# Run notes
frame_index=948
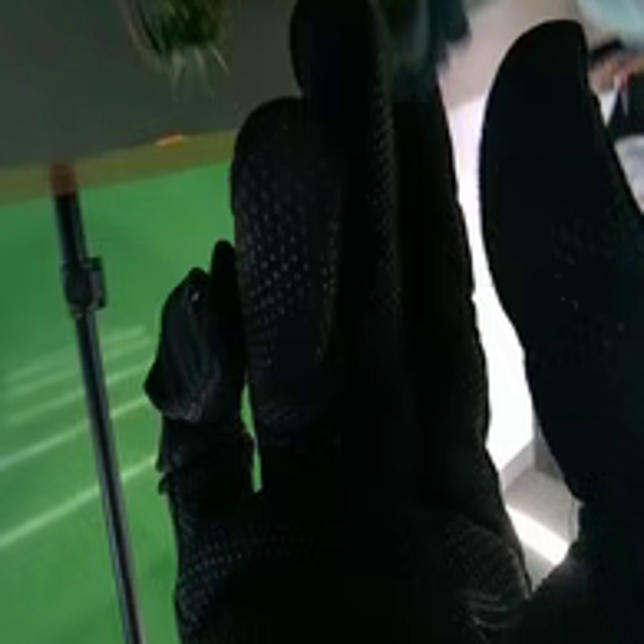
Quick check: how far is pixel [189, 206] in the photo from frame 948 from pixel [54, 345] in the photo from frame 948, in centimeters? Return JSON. {"estimate_cm": 44.0}
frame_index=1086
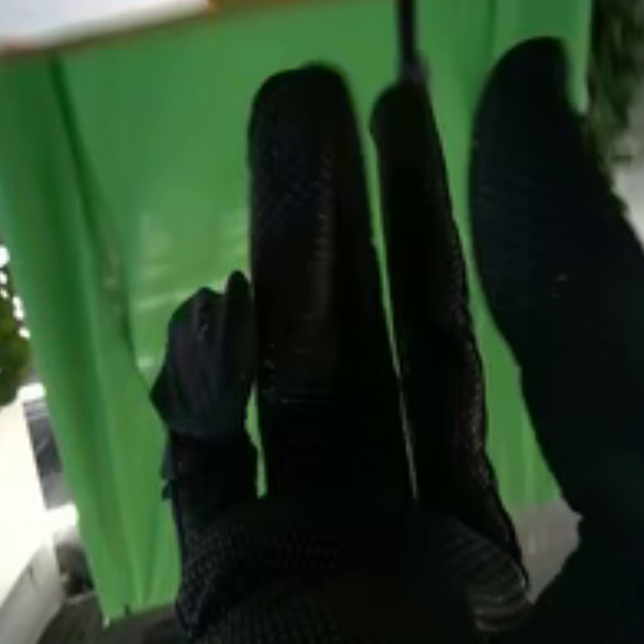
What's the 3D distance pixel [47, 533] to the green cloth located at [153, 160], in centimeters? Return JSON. {"estimate_cm": 278.9}
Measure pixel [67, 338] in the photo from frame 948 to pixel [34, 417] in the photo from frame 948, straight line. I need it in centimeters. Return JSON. {"estimate_cm": 14.9}
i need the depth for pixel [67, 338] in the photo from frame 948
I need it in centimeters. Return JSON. {"estimate_cm": 113.0}
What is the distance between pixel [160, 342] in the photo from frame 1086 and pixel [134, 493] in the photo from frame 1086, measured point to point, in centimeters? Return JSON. {"estimate_cm": 35.9}
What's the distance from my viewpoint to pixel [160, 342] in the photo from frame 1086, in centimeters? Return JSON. {"estimate_cm": 129.5}
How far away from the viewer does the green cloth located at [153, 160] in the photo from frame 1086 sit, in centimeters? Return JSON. {"estimate_cm": 119.0}
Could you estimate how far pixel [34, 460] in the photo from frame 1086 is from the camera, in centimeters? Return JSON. {"estimate_cm": 298.3}
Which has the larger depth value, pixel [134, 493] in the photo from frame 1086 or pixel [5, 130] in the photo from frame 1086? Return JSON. {"estimate": "pixel [134, 493] in the photo from frame 1086"}
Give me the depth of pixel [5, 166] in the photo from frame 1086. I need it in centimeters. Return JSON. {"estimate_cm": 110.6}
